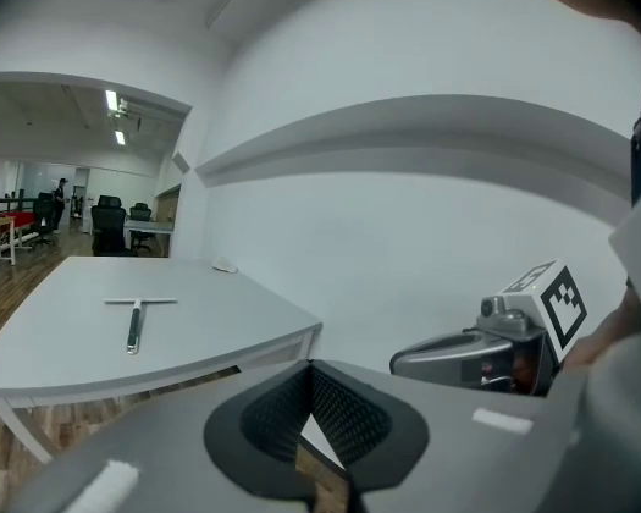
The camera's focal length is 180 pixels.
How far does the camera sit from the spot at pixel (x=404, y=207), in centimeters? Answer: 54.8 centimeters
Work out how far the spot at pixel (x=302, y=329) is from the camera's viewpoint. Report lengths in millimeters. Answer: 591 millimeters
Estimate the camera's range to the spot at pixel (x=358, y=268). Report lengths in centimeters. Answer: 63.1 centimeters
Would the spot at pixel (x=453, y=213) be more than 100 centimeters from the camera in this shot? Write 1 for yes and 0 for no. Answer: 0
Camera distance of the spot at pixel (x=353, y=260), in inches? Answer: 25.3 inches
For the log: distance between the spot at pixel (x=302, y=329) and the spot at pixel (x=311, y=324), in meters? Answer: 0.063 meters
